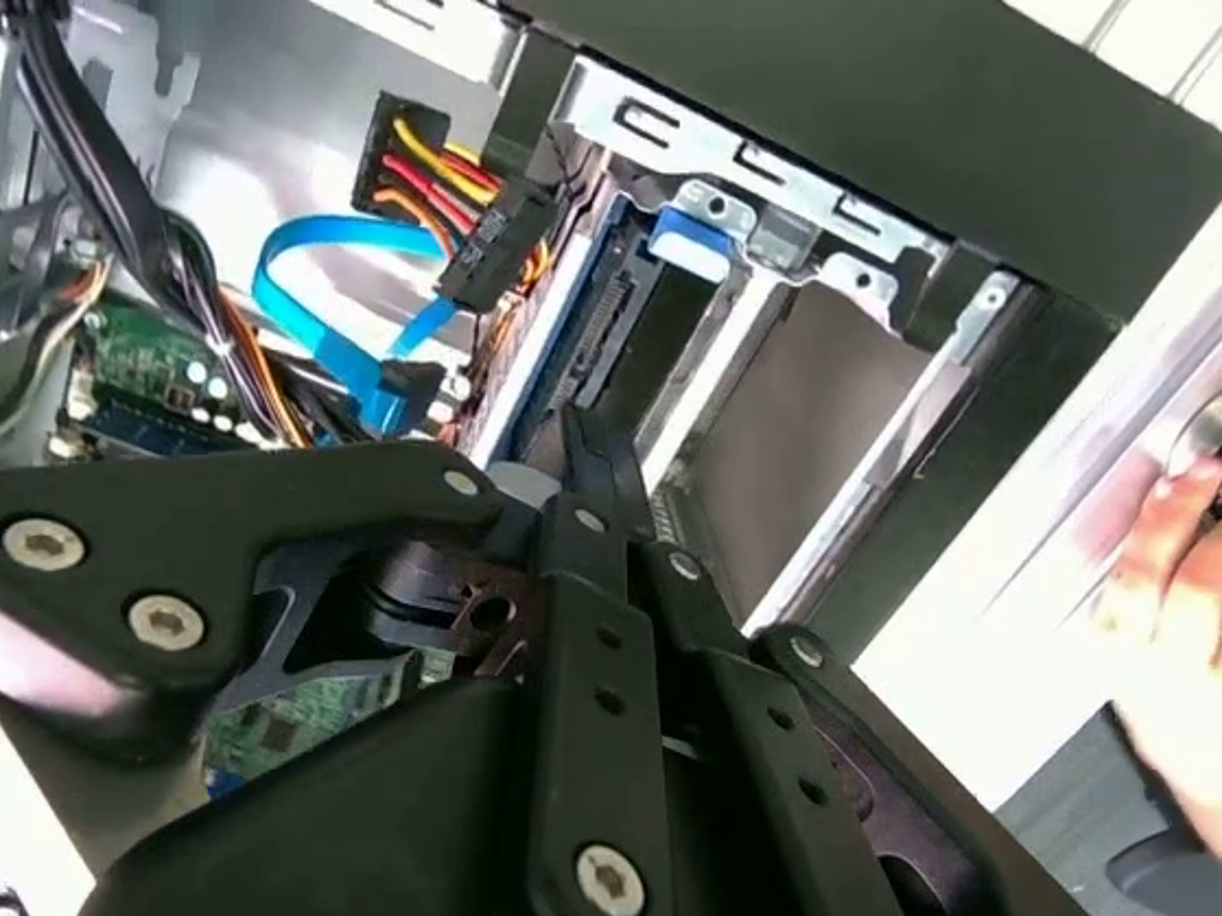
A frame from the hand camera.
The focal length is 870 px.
The width of the black connector at (490, 263) is 0.01 metres.
